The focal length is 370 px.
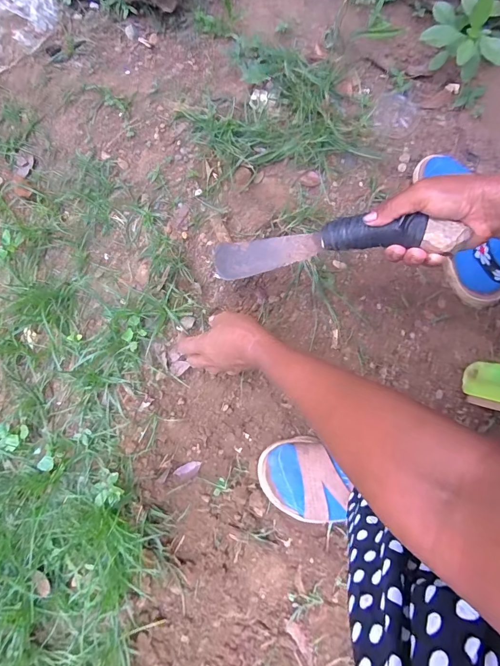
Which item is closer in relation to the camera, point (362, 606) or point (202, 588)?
point (362, 606)

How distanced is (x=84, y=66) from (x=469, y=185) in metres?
0.686

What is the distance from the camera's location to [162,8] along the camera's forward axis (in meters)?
0.597

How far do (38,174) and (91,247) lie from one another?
169mm

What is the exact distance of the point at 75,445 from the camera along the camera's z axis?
1.703ft

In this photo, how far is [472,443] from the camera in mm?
223

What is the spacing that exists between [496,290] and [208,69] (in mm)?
620

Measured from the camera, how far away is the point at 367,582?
0.286m

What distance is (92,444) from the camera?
52.2 centimetres

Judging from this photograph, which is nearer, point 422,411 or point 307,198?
point 422,411

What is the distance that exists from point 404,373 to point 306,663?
408 mm

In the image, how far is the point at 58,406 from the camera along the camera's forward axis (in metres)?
0.534

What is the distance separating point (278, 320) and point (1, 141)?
1.872 ft

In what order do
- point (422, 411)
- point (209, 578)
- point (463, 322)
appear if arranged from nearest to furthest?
point (422, 411), point (209, 578), point (463, 322)

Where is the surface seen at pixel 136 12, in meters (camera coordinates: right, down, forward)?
(-0.214, -0.607, 0.624)

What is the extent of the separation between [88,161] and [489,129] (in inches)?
27.56

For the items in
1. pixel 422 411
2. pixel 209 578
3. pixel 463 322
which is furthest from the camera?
pixel 463 322

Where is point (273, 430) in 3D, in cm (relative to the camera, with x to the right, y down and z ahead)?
(3.3, 13.9, 55.2)

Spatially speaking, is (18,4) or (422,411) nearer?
(422,411)

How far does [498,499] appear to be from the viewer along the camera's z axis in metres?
0.191

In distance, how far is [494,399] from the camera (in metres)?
0.528

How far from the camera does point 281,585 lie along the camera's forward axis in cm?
54.8

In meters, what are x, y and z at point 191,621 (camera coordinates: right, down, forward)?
(-0.084, 0.398, 0.548)
